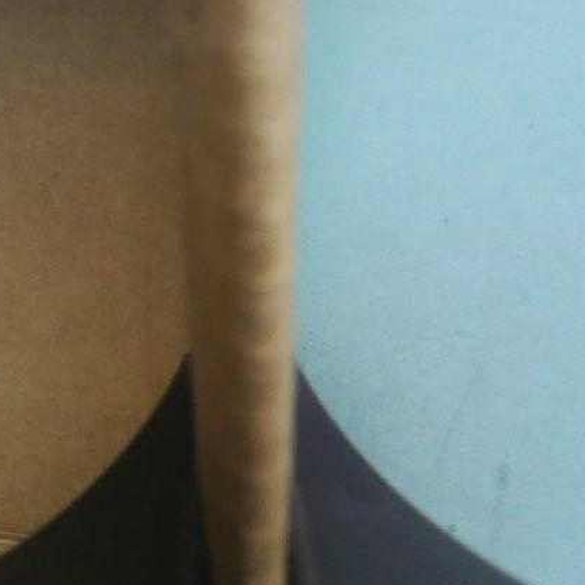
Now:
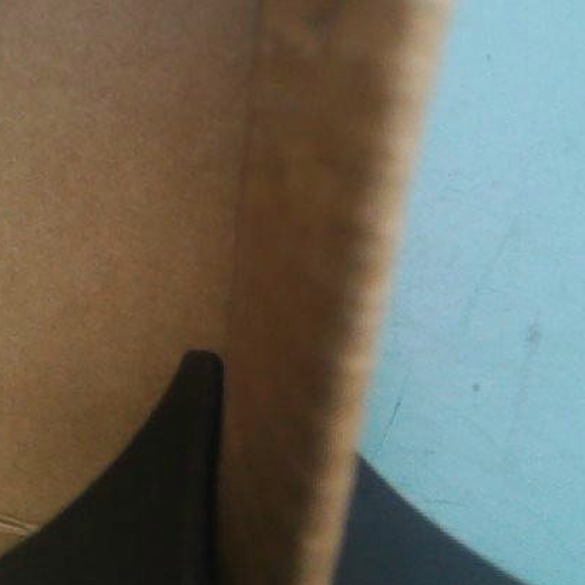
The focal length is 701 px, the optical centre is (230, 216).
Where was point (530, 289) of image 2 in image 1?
[496, 431]
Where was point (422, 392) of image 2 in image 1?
hidden
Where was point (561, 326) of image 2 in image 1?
[528, 467]
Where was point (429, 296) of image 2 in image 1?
[404, 438]
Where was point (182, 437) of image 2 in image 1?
on the gripper
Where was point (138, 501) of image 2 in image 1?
on the gripper
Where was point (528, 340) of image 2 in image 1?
[498, 481]
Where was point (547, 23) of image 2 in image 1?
[496, 192]
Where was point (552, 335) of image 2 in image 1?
[520, 476]
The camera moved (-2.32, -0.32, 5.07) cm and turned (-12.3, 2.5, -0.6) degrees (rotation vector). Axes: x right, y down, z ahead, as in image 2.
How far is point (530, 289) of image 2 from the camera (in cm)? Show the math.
In image 1: (496, 431)
Lens distortion: small
Corrected for the turn = (496, 431) rotated by (12.3, -2.5, 0.6) degrees = (450, 275)
Disparity in x = 450 - 530 = -80 px
Pixels from centre = 450 - 230 = 220 px
Depth = (focal length * move right - pixels from centre * move ahead) / disparity = (701 * (-2.32) - 220 * 5.07) / (-80) = (-1626.32 - 1115.4) / (-80) = -2741.72 / (-80) = 34.3 cm
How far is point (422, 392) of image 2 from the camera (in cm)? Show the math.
In image 1: hidden, so can't triangulate
Depth by eye ≈ 34.0 cm
